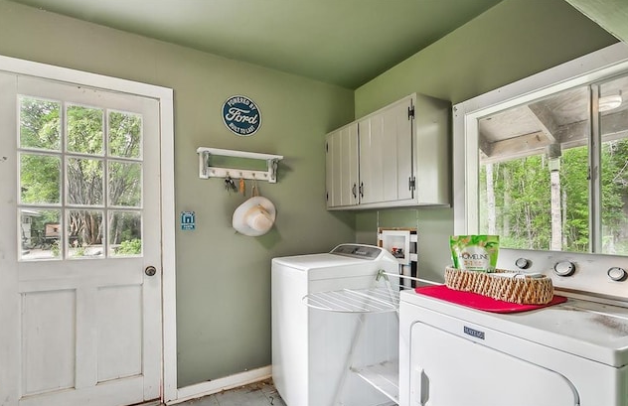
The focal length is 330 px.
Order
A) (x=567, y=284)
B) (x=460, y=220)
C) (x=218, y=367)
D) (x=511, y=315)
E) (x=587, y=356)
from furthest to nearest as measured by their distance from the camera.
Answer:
1. (x=218, y=367)
2. (x=460, y=220)
3. (x=567, y=284)
4. (x=511, y=315)
5. (x=587, y=356)

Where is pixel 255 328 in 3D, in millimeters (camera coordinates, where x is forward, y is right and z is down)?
(2500, -442, 951)

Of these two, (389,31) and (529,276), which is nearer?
(529,276)

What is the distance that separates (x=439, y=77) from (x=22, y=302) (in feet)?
9.32

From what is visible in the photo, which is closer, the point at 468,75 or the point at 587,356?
the point at 587,356

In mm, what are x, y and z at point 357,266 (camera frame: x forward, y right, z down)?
(2066, 271, 399)

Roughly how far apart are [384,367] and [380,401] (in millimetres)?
258

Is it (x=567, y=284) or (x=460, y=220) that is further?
(x=460, y=220)

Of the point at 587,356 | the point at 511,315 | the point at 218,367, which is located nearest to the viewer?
the point at 587,356

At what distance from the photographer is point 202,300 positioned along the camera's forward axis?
2.31 metres

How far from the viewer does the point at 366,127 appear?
2.38 metres

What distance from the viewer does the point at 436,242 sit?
2.17 m

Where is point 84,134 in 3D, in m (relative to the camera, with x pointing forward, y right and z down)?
(2.02, -1.41, -0.42)

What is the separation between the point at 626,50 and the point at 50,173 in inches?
114

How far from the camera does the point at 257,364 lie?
8.20 feet

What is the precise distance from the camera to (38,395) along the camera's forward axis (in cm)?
186

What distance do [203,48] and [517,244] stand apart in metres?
2.34

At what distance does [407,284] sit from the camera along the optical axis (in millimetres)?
2382

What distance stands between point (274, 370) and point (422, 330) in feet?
4.65

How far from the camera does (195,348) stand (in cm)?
228

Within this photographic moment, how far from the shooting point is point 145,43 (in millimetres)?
2171

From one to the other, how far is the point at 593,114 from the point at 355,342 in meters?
1.69

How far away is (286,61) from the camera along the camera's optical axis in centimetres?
249
